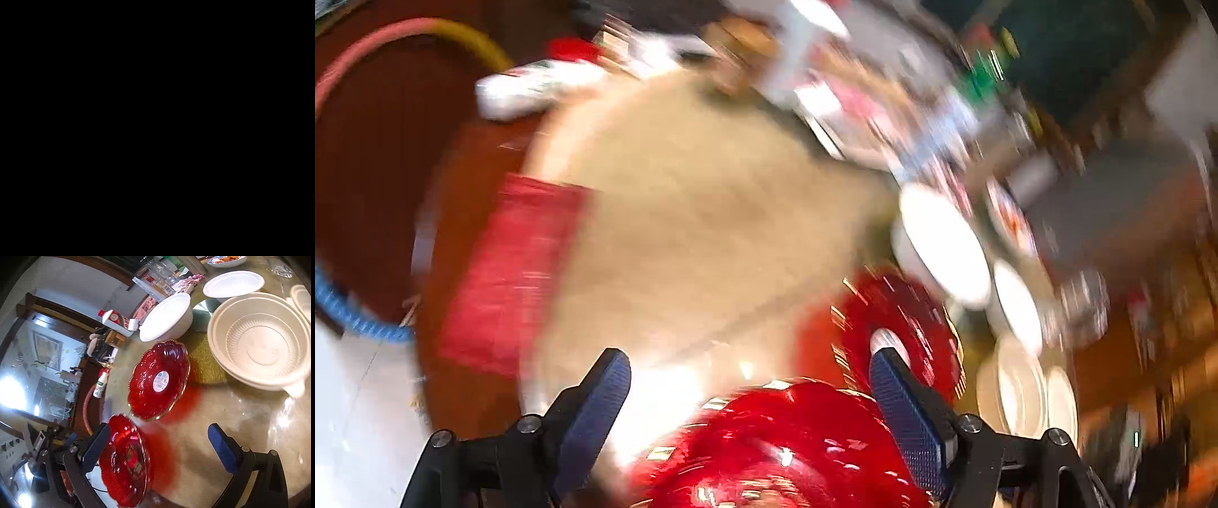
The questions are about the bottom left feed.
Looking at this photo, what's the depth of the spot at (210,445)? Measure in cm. About 16.3 centimetres.
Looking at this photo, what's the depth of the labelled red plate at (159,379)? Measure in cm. About 24.3 centimetres.
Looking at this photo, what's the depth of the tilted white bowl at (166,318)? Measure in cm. About 27.8 centimetres.
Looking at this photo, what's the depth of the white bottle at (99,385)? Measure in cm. About 57.2 centimetres.
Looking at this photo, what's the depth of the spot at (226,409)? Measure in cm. About 16.2 centimetres.
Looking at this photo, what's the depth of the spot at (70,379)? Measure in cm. About 108.6 centimetres.
